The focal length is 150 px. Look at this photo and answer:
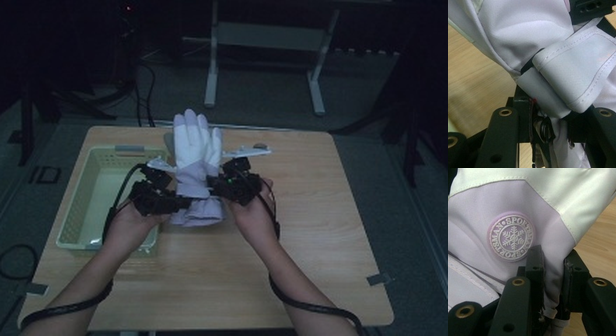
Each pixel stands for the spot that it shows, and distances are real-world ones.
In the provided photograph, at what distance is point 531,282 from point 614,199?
367 mm

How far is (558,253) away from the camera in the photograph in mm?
89

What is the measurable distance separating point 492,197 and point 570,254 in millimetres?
55

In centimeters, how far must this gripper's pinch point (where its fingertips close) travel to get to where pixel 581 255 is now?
19.7

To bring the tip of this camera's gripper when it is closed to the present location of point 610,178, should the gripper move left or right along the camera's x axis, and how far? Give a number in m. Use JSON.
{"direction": "right", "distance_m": 0.028}

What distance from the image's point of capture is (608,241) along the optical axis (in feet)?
0.971

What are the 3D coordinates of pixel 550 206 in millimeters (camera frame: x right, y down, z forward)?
(10, -25, 85)

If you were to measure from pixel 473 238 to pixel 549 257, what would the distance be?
0.148 feet

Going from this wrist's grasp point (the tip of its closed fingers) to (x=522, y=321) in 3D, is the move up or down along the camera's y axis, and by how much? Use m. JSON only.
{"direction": "down", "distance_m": 0.016}

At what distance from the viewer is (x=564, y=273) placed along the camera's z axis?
0.088 meters

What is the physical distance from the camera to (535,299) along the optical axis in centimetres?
7.6

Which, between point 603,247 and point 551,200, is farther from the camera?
point 603,247

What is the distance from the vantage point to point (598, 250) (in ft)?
0.945

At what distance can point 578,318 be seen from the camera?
0.761ft

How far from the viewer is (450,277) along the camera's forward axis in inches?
3.24

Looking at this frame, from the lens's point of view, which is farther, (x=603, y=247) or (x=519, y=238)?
(x=603, y=247)

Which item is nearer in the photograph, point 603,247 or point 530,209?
point 530,209

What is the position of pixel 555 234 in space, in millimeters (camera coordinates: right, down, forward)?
(14, -10, 88)

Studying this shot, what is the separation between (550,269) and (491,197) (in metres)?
0.052

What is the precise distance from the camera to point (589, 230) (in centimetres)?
31.8

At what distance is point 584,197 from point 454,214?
7.1 cm

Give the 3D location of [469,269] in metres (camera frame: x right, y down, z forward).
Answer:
(-0.036, 0.010, 0.087)

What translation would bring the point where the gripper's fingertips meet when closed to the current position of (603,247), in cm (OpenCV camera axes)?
(12.6, -1.5, 17.8)

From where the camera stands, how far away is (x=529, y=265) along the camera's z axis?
77 millimetres

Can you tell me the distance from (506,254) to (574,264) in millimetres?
39
